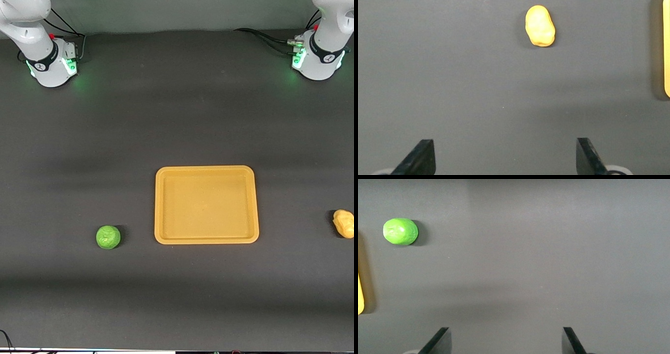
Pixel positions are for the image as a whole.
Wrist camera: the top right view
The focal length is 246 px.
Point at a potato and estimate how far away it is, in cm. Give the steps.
Location: (540, 26)
Endpoints: (531, 7), (547, 46)
Size in the image = √((547 - 531)² + (46 - 7)²) = 42 px
Real size ≈ 9.8 cm
Depth = focal length × real size / size in the image = 246 × 9.8 / 42 = 57.4 cm
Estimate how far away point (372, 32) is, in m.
0.600
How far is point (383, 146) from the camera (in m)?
0.650
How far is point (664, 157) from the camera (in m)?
0.630
